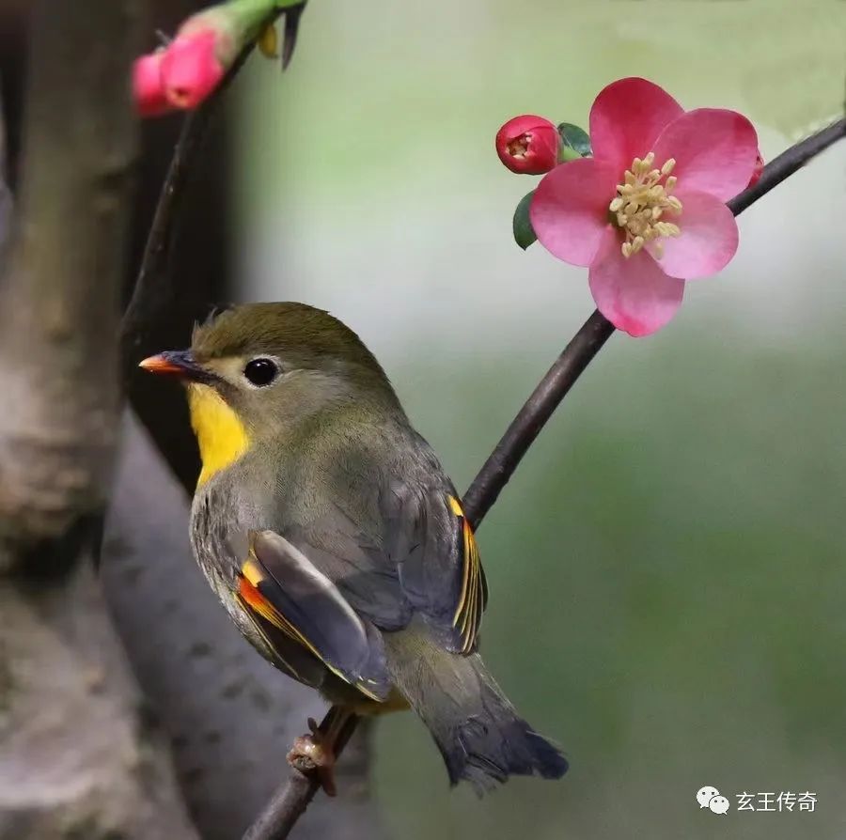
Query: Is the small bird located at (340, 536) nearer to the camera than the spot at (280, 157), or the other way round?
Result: small bird located at (340, 536)
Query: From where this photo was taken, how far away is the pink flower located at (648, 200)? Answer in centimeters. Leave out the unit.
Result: 34.6
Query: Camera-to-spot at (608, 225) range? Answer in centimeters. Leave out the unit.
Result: 34.6
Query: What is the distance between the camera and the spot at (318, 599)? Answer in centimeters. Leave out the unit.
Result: 33.6
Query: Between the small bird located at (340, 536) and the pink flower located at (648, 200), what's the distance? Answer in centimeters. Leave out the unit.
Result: 9.1
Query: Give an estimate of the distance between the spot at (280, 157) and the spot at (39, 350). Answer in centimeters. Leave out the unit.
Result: 8.2
